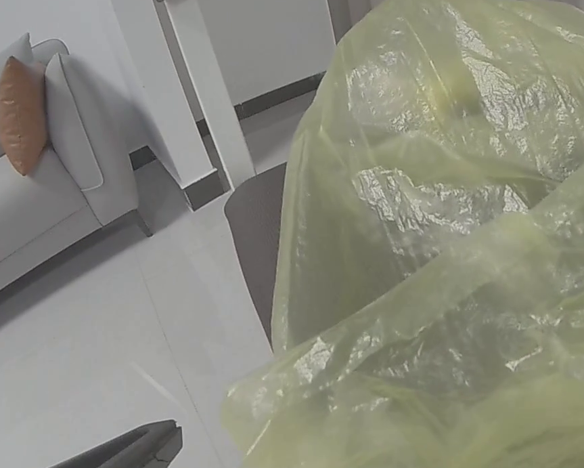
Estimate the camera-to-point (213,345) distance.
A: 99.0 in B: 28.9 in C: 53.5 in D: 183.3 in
B: 28.9 in
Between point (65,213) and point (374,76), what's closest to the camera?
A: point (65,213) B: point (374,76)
B: point (374,76)
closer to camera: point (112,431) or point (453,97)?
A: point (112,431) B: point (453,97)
B: point (453,97)
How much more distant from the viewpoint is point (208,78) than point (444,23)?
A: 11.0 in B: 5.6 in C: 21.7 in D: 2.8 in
B: 5.6 in
